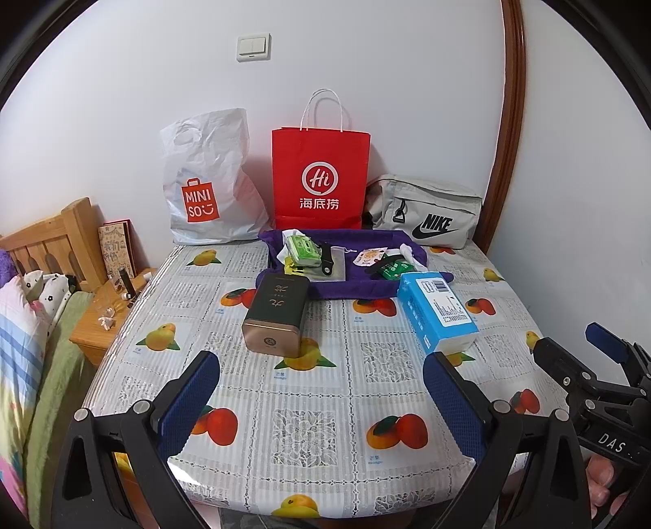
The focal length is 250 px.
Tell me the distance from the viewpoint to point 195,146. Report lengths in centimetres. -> 41.9 centimetres.
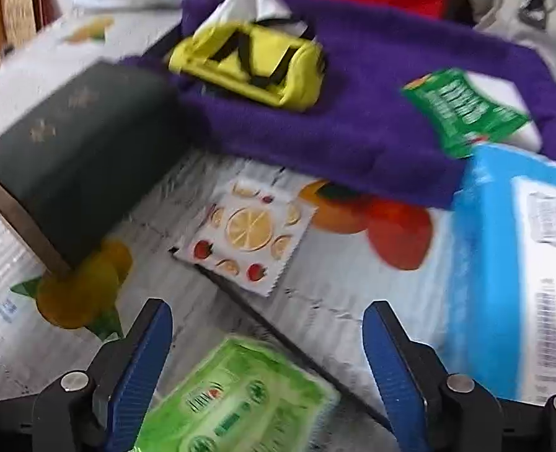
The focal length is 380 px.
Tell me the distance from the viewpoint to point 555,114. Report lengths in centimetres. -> 23.1 centimetres.
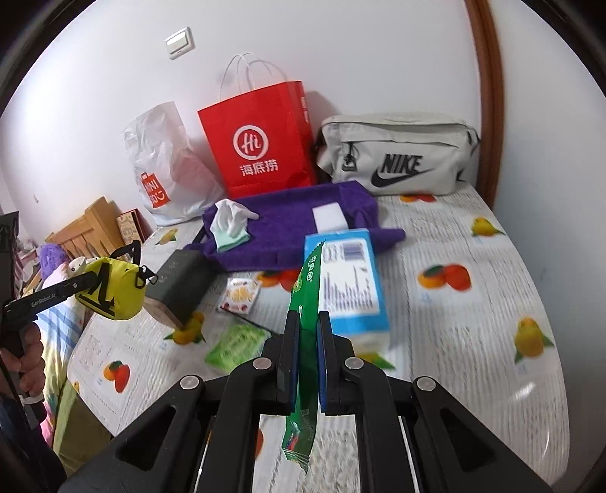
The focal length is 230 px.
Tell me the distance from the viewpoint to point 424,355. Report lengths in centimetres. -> 22.4 centimetres.
